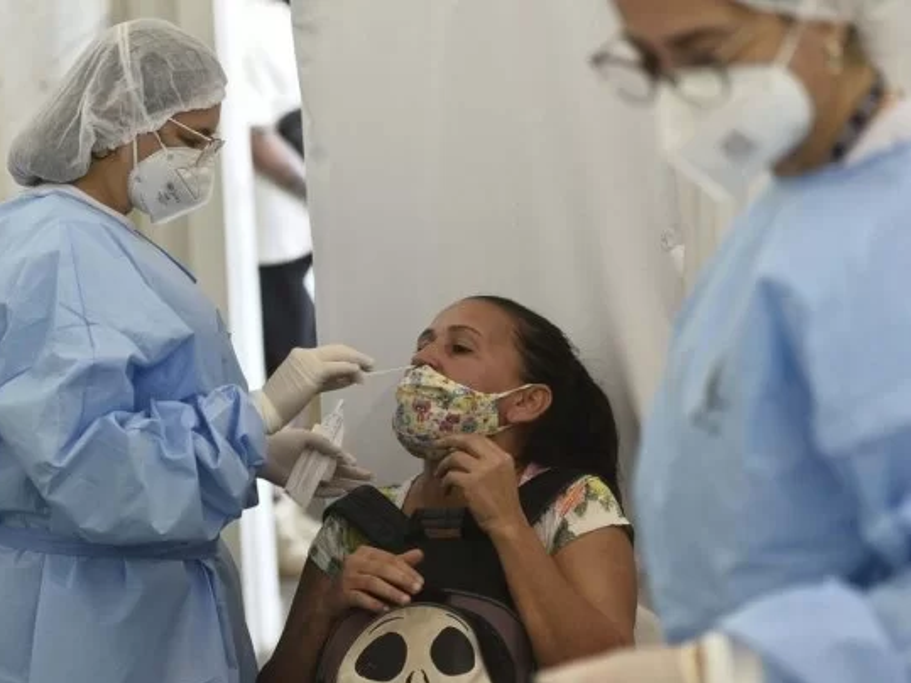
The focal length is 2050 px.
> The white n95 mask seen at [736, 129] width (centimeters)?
about 12.3 cm
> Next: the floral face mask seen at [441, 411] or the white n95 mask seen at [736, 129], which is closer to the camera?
the white n95 mask
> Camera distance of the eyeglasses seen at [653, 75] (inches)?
about 66.1 in
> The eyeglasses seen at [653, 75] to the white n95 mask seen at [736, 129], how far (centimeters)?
about 10.0 cm
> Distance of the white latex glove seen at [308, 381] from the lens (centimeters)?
about 246.2 cm
